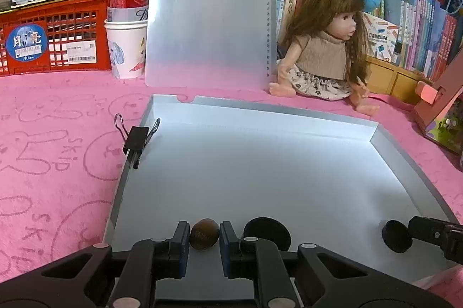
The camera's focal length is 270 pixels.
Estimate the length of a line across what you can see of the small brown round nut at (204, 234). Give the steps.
True size ~ 2.1 cm
Opposite edges: (204, 218), (204, 250)
Size in the image = 250 - 218 = 32 px
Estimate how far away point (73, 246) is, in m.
0.16
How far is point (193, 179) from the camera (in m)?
0.22
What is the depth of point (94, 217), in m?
0.18
